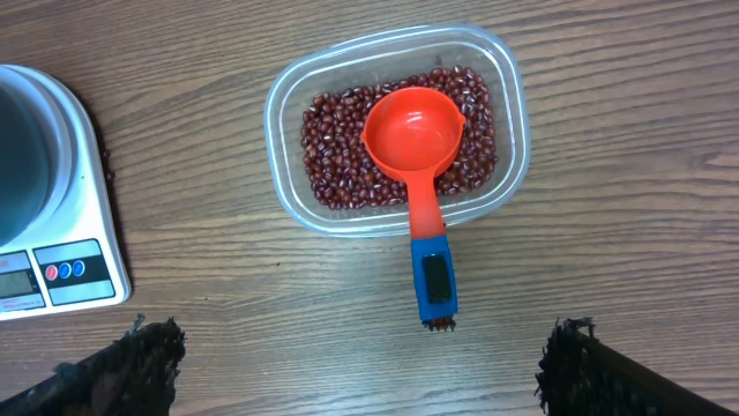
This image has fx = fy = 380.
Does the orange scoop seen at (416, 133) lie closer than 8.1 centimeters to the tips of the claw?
nope
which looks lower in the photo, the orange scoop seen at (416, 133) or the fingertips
the fingertips
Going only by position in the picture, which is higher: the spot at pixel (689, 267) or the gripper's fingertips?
the spot at pixel (689, 267)
